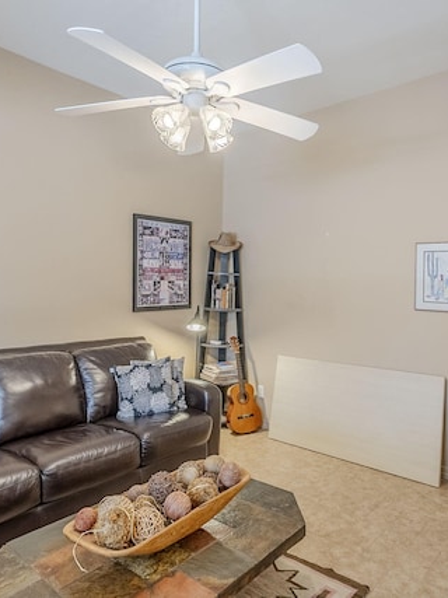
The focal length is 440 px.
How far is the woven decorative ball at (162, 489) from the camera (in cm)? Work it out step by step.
Edges: (173, 472), (150, 496)
Actual size ≈ 11.9 cm
Size in the image = √((173 - 150)² + (496 - 472)²) = 33 px
Distance from the camera = focal length × actual size / size in the image = 440 × 11.9 / 33 = 158.7 cm
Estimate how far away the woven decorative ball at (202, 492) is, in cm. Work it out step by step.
Edges: (189, 497), (216, 483)
Actual size ≈ 11.1 cm
Size in the image = √((216 - 189)² + (497 - 483)²) = 30 px
Distance from the camera = focal length × actual size / size in the image = 440 × 11.1 / 30 = 162.8 cm
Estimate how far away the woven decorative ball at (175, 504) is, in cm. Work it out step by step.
Edges: (164, 514), (190, 497)
Actual size ≈ 10.6 cm
Size in the image = √((190 - 164)² + (514 - 497)²) = 31 px
Distance from the camera = focal length × actual size / size in the image = 440 × 10.6 / 31 = 150.5 cm
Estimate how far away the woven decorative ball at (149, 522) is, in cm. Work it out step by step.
Edges: (141, 505), (141, 543)
Actual size ≈ 12.1 cm
Size in the image = 543 - 505 = 38 px
Distance from the camera = focal length × actual size / size in the image = 440 × 12.1 / 38 = 140.1 cm
